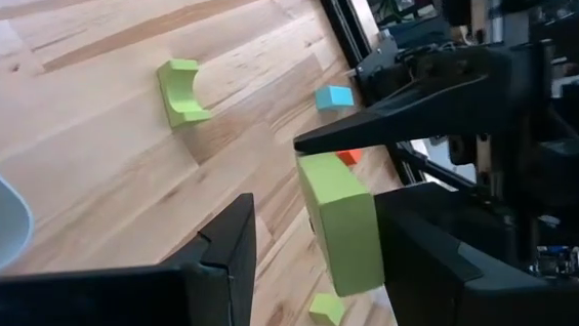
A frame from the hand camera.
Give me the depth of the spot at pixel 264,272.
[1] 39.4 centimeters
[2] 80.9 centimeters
1

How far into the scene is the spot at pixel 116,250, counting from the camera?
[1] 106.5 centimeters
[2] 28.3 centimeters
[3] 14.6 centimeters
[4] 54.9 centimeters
2

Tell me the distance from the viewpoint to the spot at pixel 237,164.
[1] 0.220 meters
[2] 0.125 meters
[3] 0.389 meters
3

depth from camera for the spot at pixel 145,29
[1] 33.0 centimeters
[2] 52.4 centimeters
1

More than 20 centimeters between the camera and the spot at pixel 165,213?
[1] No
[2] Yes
2

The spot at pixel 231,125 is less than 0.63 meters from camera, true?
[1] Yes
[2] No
1

